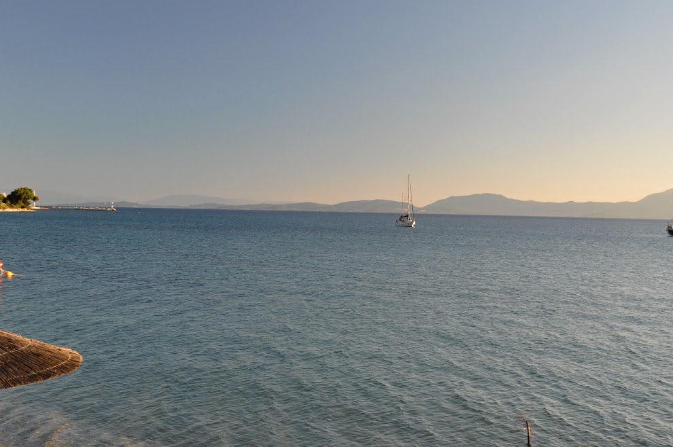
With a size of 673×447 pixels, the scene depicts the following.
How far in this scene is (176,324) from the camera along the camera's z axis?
28.5m

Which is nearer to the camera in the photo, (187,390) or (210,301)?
(187,390)

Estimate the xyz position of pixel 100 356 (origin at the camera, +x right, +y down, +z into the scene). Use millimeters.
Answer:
(-9668, 5519, 21820)

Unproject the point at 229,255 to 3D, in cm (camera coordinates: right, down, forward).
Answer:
(-1407, 442, 7075)

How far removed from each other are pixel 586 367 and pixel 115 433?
18637mm

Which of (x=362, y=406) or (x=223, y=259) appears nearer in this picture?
(x=362, y=406)

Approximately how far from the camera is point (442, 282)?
50.1 meters

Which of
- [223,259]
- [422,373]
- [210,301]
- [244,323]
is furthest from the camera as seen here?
[223,259]

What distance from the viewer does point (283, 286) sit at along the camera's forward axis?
44403 millimetres

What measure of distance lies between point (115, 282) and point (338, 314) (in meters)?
20.0

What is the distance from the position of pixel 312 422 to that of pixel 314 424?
0.39 ft

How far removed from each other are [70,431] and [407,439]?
927 centimetres

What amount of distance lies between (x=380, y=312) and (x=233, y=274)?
20.7m

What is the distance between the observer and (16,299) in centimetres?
3482

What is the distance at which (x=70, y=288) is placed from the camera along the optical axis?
3941 centimetres

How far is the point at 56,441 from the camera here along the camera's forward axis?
545 inches

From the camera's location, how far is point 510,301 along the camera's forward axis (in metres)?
40.0

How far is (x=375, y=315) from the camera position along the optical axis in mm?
33237

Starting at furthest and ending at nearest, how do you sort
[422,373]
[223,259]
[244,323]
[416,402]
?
[223,259]
[244,323]
[422,373]
[416,402]

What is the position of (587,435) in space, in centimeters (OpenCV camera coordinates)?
(730, 620, 1572)

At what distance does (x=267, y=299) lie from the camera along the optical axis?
123 feet

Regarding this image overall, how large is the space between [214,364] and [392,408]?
7904mm

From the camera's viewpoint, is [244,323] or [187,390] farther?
[244,323]
